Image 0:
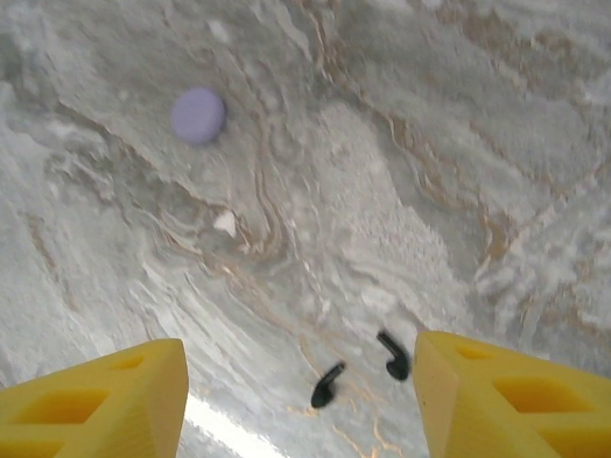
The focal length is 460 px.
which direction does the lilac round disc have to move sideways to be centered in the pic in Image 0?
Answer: right
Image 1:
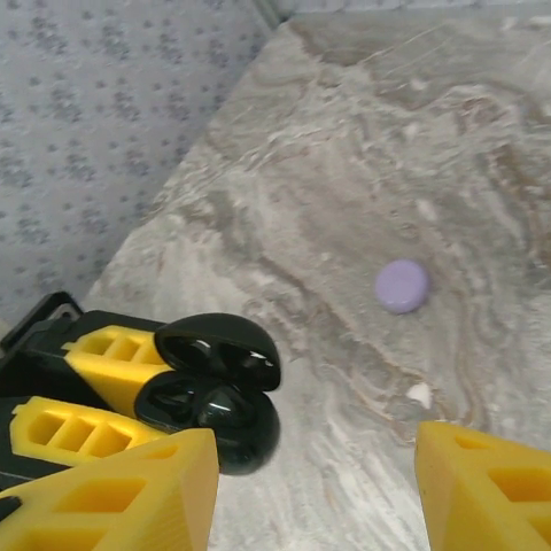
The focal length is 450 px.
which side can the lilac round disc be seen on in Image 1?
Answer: right
